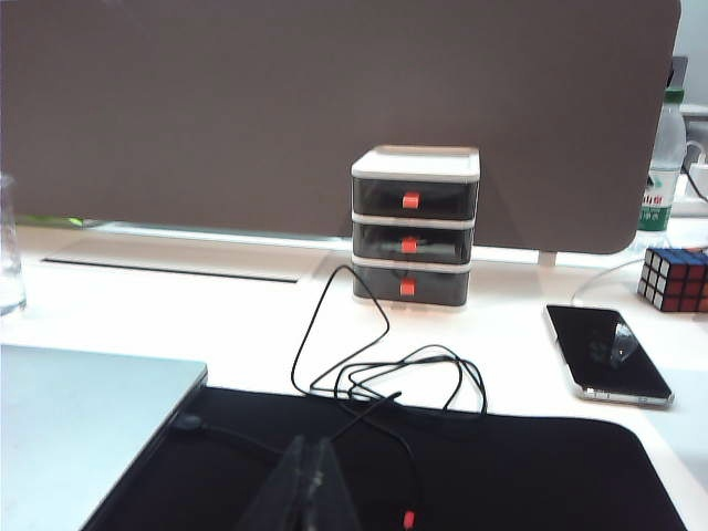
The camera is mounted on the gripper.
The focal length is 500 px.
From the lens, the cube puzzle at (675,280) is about 21.8 in away.
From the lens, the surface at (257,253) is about 28.8 in away.
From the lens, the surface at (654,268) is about 22.8 in away.
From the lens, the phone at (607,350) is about 18.6 in away.
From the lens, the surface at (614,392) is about 16.3 in away.
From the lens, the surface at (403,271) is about 22.1 in away.
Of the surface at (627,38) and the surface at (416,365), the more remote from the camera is the surface at (627,38).
